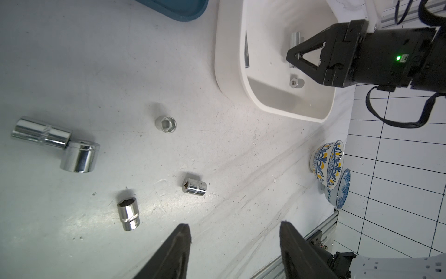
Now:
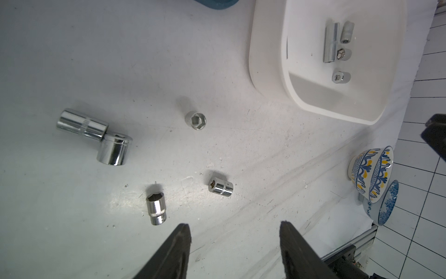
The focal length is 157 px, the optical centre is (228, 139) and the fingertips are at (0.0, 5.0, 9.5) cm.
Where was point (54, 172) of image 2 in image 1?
[8, 185]
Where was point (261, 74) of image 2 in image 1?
[226, 81]
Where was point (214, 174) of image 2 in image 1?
[188, 175]
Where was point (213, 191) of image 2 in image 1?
[186, 192]
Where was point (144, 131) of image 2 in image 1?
[112, 137]
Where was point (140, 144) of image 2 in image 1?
[108, 150]
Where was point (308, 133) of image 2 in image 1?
[273, 132]
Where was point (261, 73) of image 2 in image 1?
[226, 80]
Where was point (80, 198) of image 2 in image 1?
[41, 211]
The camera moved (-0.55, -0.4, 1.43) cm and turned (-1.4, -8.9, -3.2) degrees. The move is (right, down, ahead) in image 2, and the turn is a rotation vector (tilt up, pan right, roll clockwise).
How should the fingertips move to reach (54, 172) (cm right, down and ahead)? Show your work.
Same point in image 1: (8, 185)
Lens distortion: small
With the camera's turn undone = (8, 185) rotated by (1.4, 8.9, 3.2) degrees = (67, 164)
Shift in x = 67 - 54 = 13 px
Pixels from centre = 67 - 228 = -161 px
Depth = (focal length * move right - pixels from centre * move ahead) / shift = (157 * (-0.55) - (-161) * 1.43) / 13 = (-86.35 - (-230.23)) / 13 = 143.88 / 13 = 11.1 cm
Right of the camera ~ -12.4 cm
Down from the camera ~ 2.2 cm
Offset = (right, down, depth) - fingertips = (-12.4, 2.2, 11.1) - (0.0, 5.0, 9.5) = (-12.4, -2.8, 1.6) cm
If I closed now, would that point be between the fingertips? no
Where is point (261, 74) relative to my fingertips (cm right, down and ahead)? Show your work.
Same point in image 1: (226, 81)
Lens distortion: small
With the camera's turn undone = (226, 81) rotated by (1.4, 8.9, 3.2) degrees = (254, 77)
Shift in x = 254 - 261 = -7 px, too small to triangulate
Estimated depth ~ 15.7 cm
Right of the camera ~ 3.3 cm
Down from the camera ~ -6.0 cm
Offset = (right, down, depth) - fingertips = (3.3, -6.0, 15.7) - (0.0, 5.0, 9.5) = (3.3, -11.0, 6.2) cm
If I closed now, would that point be between the fingertips? no
